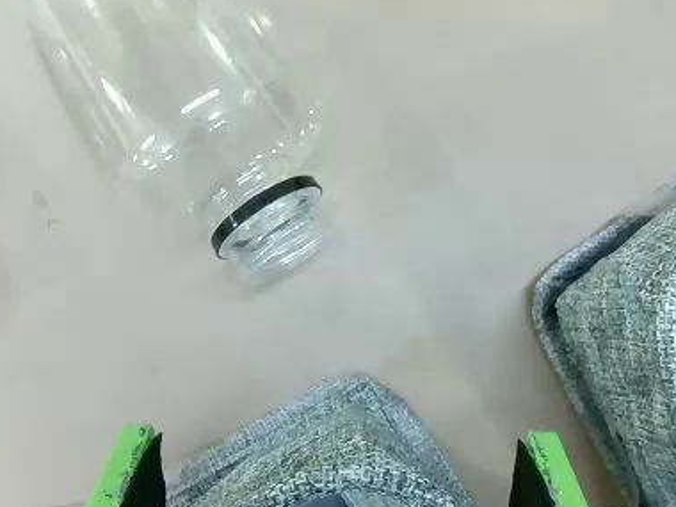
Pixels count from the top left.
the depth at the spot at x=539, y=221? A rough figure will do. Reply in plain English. The camera sees the spot at x=539, y=221 at a depth of 24 centimetres.
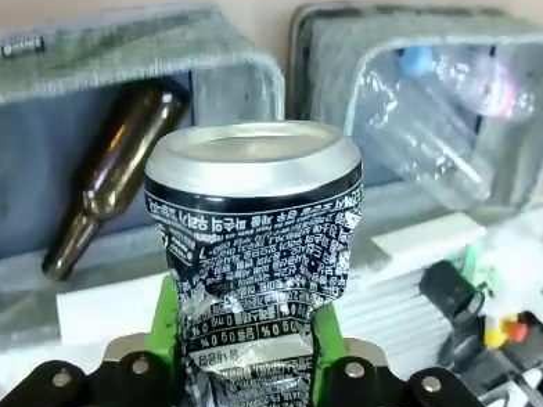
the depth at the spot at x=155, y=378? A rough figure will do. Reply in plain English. The camera sees the spot at x=155, y=378 at a depth of 10 centimetres.
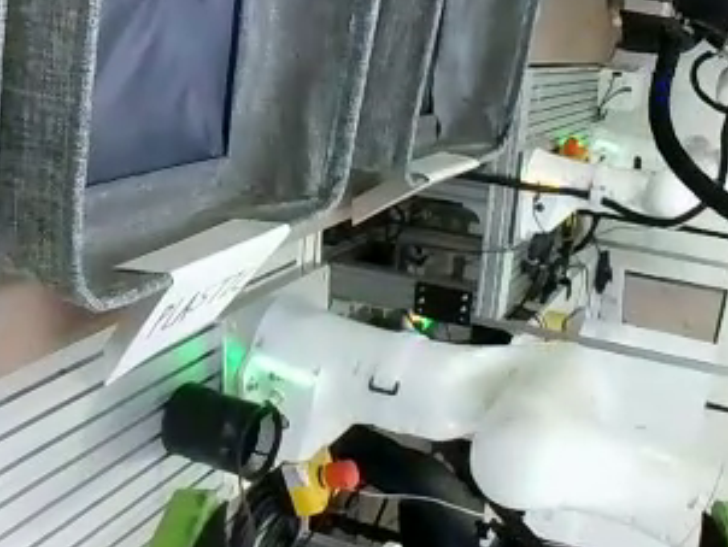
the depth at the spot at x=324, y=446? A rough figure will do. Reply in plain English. The camera sees the spot at x=324, y=446 at a depth of 110 centimetres.
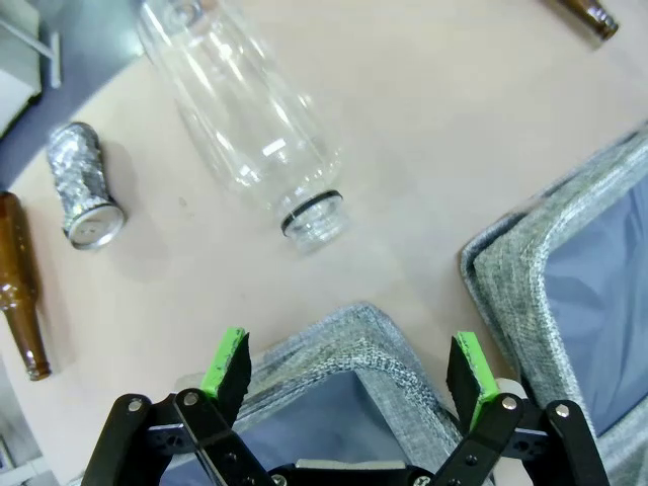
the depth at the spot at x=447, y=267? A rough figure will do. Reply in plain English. The camera sees the spot at x=447, y=267 at a depth of 24 centimetres.
